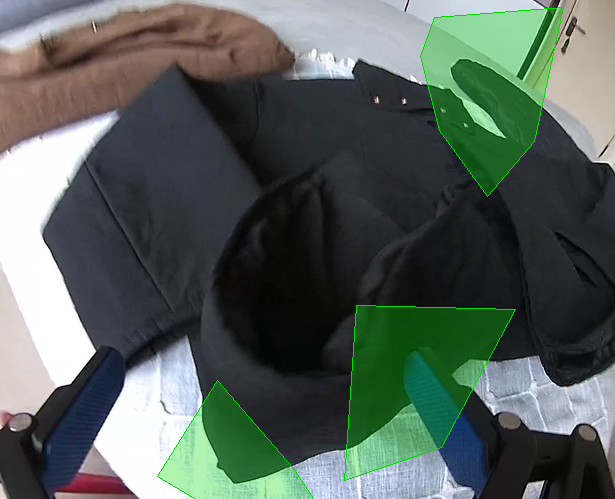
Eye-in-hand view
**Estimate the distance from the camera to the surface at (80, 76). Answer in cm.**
~32.8 centimetres

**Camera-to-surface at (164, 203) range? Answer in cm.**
~23.7 centimetres

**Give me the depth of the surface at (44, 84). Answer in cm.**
~30.8 centimetres

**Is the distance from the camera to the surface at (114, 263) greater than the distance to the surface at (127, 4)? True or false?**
false

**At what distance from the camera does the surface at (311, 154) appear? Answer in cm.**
~34.6 centimetres

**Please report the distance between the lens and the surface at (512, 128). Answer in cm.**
~59.7 centimetres

